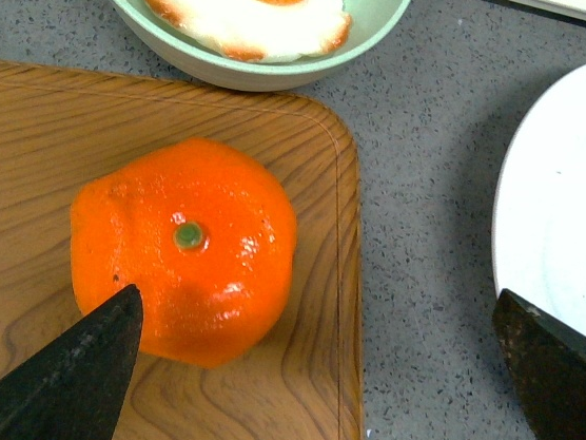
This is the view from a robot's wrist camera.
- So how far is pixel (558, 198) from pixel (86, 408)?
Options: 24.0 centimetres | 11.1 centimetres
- 24.0 centimetres
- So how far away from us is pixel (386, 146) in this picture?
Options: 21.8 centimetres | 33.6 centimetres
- 21.8 centimetres
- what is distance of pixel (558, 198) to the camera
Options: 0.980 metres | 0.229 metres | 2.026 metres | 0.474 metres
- 0.229 metres
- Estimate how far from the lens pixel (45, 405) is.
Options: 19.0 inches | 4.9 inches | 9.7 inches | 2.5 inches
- 2.5 inches
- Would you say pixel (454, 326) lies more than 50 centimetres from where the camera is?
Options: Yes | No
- No
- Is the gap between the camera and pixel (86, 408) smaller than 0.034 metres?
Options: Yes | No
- No
